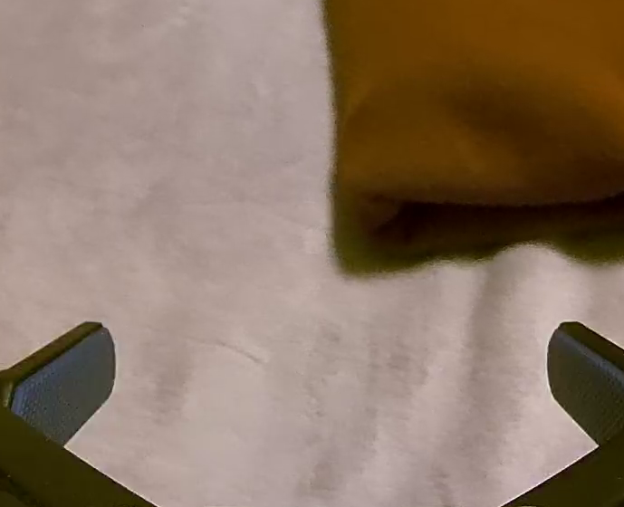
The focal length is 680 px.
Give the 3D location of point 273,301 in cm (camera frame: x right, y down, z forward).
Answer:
(-1.5, 1.9, 26.2)

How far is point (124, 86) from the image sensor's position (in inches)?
12.56

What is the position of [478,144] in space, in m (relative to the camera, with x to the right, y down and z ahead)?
(0.062, -0.040, 0.242)

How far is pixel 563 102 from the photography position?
0.236 m

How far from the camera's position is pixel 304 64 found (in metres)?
0.324

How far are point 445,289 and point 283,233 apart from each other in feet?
0.226

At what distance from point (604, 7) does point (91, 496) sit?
0.930 ft

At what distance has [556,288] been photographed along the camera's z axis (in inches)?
10.15

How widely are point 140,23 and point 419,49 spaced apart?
17.0 cm

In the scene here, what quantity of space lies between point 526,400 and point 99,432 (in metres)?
0.156

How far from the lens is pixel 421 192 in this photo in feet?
0.803

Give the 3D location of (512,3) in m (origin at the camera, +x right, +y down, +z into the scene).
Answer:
(0.086, -0.105, 0.265)

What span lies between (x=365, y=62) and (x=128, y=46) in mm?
142

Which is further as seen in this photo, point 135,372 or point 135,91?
point 135,91

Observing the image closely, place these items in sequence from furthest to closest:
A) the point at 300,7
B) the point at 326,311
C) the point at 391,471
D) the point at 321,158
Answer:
the point at 300,7, the point at 321,158, the point at 326,311, the point at 391,471

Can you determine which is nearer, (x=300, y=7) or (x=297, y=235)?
(x=297, y=235)

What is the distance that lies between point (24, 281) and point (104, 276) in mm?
36

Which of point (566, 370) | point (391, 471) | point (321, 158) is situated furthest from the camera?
point (321, 158)

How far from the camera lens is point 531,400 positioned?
0.236 meters

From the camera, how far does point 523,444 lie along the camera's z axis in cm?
22.7

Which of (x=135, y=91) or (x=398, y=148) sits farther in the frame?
(x=135, y=91)

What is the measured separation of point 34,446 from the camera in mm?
77

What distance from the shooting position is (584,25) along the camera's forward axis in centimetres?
25.8
